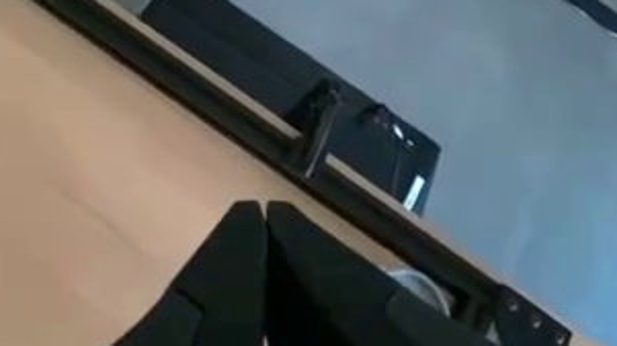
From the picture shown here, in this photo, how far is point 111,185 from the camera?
435mm

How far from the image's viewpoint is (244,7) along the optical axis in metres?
1.496

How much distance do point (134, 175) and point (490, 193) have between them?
1.307 m

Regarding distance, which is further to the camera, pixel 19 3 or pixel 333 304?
pixel 19 3

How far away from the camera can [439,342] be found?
0.068 m

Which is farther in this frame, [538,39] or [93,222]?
[538,39]

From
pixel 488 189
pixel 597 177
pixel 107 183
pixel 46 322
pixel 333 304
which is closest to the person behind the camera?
pixel 333 304

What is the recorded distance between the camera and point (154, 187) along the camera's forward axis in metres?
0.446

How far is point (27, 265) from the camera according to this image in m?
0.400

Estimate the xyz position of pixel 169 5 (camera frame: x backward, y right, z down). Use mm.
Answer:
(-886, -191, -231)

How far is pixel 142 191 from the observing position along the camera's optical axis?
442 millimetres

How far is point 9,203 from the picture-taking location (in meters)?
0.404

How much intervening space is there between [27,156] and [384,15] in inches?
52.58

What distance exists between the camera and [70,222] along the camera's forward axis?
0.417 meters

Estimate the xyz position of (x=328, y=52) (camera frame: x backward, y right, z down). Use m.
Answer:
(-1.554, 0.043, -0.279)

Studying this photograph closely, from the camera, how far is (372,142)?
941mm

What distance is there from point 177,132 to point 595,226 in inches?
59.01

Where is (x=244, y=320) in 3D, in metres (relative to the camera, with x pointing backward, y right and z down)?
(-0.069, -0.007, 0.015)

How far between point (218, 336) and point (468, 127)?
1.643 meters

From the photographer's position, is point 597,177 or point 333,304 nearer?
point 333,304

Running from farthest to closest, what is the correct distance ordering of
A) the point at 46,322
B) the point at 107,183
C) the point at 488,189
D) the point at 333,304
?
the point at 488,189 → the point at 107,183 → the point at 46,322 → the point at 333,304

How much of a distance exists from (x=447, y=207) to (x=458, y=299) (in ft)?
3.592

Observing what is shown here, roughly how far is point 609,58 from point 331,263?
6.594 ft
